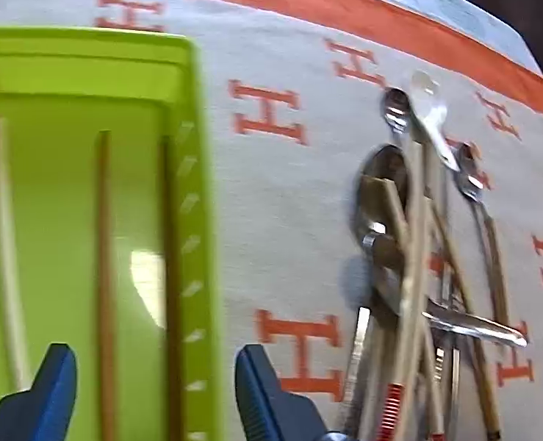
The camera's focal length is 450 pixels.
> Could you tell me how far apart the spot at pixel (494, 23) and the spot at pixel (469, 396) really are? A rough figure will do.
0.52 metres
> What's the camera depth reading for the spot at pixel (469, 396)? A rough figure will do.
0.25 metres
> Taking 0.1 metres as the threshold, is the spot at pixel (83, 37) beyond it from the camera? Yes or no?
yes
> Camera-to-spot at pixel (209, 439) range? A rough figure will do.
0.15 metres
